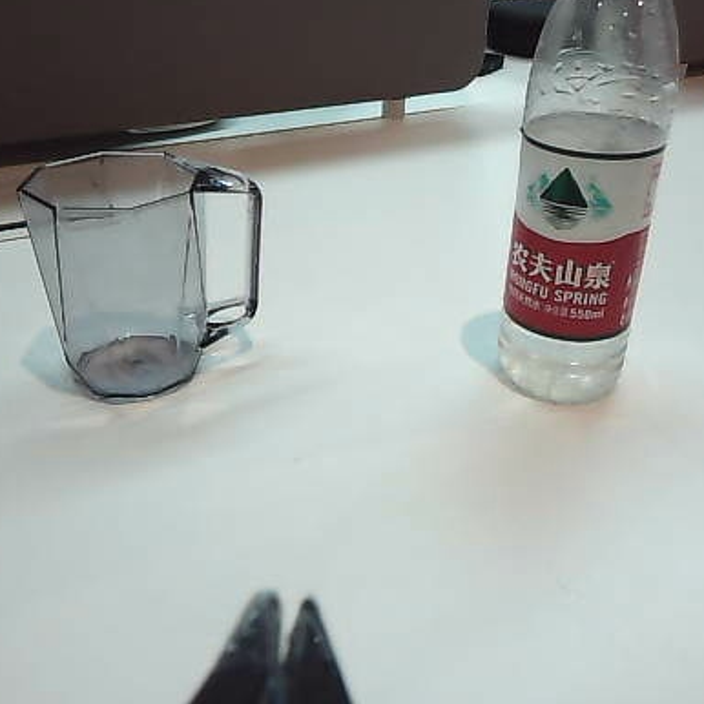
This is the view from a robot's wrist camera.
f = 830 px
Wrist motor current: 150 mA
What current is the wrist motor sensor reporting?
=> The wrist motor current is 150 mA.
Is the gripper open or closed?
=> The gripper is closed, or very nearly so.
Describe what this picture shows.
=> A clear grey-tinted mug with a handle and a Nongfu Spring water bottle with a red and white label are on a white table, with the dark tips of a gripper at the bottom edge.
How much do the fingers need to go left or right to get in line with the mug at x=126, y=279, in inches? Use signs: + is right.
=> -4.0
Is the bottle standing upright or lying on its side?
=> The bottle is standing upright.
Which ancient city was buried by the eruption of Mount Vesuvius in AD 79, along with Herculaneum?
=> Pompeii
